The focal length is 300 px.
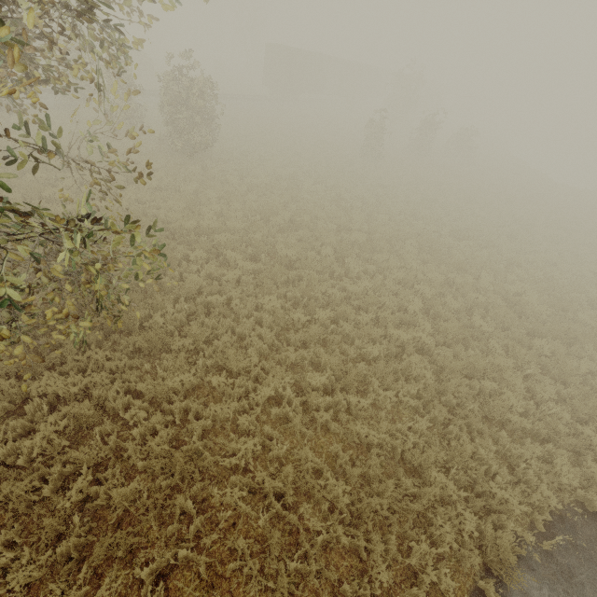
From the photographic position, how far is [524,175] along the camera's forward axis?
30500 millimetres

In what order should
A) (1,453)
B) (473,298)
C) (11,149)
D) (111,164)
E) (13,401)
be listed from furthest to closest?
(473,298) > (13,401) > (1,453) > (111,164) > (11,149)

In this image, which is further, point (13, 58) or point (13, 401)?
point (13, 401)

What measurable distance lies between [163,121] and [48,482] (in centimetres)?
1711

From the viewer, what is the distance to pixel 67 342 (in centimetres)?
619

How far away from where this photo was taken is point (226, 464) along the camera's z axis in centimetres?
525

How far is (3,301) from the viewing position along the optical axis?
2611 mm

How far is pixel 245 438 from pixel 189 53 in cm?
1583

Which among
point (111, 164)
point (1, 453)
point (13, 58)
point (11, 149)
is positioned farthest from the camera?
point (1, 453)

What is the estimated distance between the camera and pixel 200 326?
744 cm

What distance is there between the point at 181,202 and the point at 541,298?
14497mm

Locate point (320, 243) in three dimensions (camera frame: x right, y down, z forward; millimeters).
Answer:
(868, -2161, 11820)

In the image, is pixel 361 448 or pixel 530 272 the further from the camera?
pixel 530 272

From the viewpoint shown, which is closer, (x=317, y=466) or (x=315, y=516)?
(x=315, y=516)

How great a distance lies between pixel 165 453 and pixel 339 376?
3949mm

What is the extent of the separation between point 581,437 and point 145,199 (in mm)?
15568

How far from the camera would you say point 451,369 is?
25.4 feet

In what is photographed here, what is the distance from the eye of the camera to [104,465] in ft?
16.9

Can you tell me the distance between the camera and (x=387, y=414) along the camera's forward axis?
22.4 ft

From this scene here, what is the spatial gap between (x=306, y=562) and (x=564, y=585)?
4545 mm

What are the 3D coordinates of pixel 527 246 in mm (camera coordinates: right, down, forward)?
(11640, -2631, 15172)
